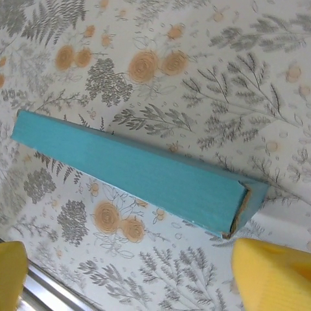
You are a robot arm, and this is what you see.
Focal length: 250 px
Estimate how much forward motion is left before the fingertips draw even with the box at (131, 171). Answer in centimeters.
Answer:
approx. 6.6 cm
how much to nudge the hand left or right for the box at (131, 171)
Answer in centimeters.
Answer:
right by 0.2 cm
